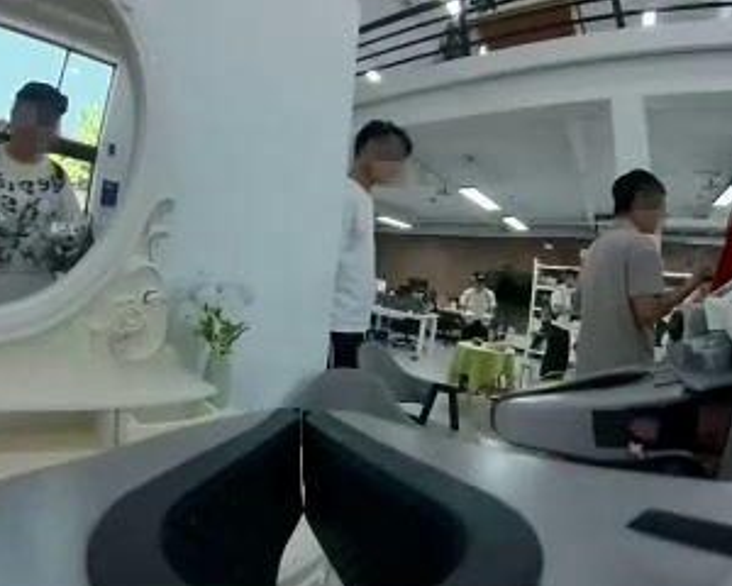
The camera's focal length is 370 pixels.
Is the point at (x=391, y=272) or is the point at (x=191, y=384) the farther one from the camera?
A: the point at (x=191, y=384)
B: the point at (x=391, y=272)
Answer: B: the point at (x=391, y=272)
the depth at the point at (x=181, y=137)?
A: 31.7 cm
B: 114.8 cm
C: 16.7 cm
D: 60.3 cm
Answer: D: 60.3 cm
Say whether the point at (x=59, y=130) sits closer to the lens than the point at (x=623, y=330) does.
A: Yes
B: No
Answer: A: Yes
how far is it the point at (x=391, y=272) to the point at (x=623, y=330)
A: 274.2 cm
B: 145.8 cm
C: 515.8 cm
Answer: C: 515.8 cm
